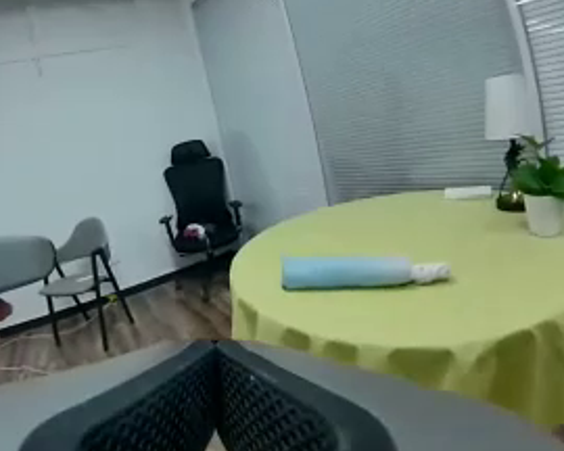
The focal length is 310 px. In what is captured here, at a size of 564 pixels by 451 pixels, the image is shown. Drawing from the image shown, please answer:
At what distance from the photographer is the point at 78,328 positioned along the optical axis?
1971 mm

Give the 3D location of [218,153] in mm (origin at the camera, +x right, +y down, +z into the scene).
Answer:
(-542, -619, 2634)

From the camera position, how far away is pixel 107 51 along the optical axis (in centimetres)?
205.7

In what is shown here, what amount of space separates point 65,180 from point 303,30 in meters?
2.001

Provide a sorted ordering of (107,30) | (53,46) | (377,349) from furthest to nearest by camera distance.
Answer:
1. (107,30)
2. (53,46)
3. (377,349)

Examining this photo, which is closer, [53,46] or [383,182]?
[383,182]

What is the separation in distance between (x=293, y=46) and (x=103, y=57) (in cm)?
161.5

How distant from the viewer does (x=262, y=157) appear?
2.184m

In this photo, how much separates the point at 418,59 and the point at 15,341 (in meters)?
3.004

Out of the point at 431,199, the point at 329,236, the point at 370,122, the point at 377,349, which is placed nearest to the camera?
the point at 377,349

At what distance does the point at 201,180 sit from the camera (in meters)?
2.507

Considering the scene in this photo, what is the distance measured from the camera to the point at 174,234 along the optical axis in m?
2.559

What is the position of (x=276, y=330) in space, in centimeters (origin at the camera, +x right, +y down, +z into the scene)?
(-0.7, 19.7, 58.9)

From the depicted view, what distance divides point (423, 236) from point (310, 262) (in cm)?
34.2

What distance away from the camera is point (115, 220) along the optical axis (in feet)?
7.555

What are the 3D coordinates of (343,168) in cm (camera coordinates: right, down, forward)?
(32.8, -29.5, 165.6)

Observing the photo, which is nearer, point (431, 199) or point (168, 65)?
point (431, 199)

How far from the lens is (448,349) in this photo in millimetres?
436

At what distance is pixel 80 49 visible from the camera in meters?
1.930

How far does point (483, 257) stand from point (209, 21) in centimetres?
239.0

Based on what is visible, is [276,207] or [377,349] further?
[276,207]

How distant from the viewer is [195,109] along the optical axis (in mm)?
2532

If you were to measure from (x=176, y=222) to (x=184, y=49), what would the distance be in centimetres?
154.6
